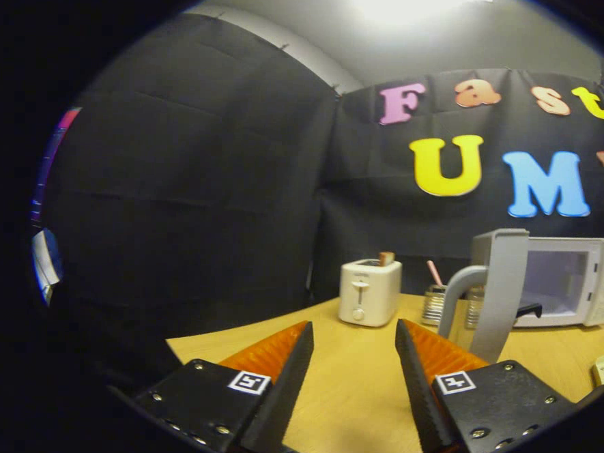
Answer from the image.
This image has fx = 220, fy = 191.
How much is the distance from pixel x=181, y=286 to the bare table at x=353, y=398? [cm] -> Approximately 54.9 cm.
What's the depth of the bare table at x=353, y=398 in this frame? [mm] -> Approximately 197 mm.
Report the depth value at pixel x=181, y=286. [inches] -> Approximately 22.0 in.
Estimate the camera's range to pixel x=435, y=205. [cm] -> Approximately 68.3 cm.
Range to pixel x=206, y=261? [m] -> Approximately 0.628 m.
